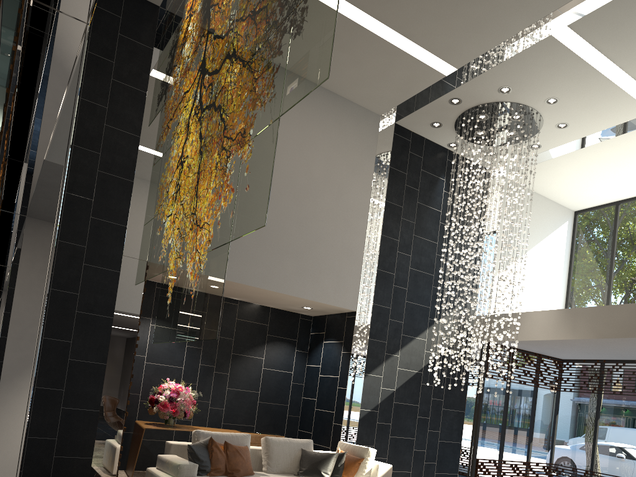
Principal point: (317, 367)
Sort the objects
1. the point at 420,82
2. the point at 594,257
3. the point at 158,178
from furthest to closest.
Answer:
1. the point at 594,257
2. the point at 420,82
3. the point at 158,178

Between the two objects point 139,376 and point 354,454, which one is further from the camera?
point 139,376

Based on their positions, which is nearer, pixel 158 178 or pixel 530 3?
pixel 158 178

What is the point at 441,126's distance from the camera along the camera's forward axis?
8540 millimetres

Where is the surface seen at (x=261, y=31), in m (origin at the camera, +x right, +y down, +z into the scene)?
(-0.33, -1.95, 3.11)

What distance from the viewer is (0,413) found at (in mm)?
2054

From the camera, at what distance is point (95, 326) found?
20.6 feet

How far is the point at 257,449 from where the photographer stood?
6.60 m

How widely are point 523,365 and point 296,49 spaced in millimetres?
8785

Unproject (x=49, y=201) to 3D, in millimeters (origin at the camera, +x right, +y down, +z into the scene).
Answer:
(-1066, -659, 2130)

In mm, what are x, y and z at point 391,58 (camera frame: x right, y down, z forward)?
(967, -4054, 7039)

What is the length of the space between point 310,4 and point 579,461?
10014mm

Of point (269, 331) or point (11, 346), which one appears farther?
point (269, 331)

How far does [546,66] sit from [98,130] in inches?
220

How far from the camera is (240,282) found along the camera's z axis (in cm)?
724

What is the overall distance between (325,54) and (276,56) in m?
0.60

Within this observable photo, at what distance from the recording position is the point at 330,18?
239 cm

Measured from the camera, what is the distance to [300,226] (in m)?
7.72

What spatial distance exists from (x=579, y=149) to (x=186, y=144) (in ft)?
23.7

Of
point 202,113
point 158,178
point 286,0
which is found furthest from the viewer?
point 158,178

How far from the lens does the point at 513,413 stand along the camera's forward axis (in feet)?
33.8

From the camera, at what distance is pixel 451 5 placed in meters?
5.99

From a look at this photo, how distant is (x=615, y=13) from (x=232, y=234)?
18.2 feet
